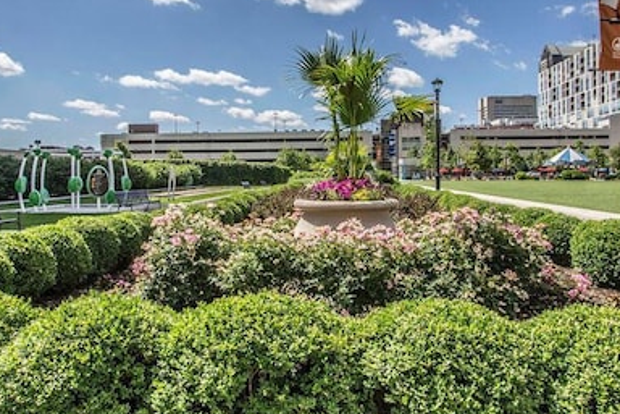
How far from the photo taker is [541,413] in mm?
2280

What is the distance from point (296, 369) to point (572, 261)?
600 centimetres

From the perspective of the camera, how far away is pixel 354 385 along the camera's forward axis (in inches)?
93.0

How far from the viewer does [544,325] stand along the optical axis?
265cm

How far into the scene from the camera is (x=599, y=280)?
659cm

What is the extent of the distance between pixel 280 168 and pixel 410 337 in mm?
63291

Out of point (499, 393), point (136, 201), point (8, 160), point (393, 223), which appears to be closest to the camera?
point (499, 393)

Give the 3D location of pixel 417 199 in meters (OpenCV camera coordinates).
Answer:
(3.07, -0.22, 14.79)

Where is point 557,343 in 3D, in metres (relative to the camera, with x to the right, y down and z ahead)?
(1.16, 0.63, 2.43)

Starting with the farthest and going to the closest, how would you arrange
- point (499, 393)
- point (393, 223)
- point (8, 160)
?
1. point (8, 160)
2. point (393, 223)
3. point (499, 393)

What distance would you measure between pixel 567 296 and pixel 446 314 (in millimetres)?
3463

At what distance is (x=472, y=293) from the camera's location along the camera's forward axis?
469 centimetres

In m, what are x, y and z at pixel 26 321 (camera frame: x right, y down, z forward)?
(-1.57, 0.63, 2.97)

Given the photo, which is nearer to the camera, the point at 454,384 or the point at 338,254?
the point at 454,384

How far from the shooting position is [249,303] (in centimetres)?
268

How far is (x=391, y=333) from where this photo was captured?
8.21 feet

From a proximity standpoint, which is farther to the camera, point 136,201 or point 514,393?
point 136,201

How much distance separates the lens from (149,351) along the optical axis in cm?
252

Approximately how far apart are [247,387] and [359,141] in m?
7.26

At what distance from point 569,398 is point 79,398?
83.4 inches

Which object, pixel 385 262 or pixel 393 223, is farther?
pixel 393 223

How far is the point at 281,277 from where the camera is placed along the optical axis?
5007 millimetres

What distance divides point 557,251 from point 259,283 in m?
5.04
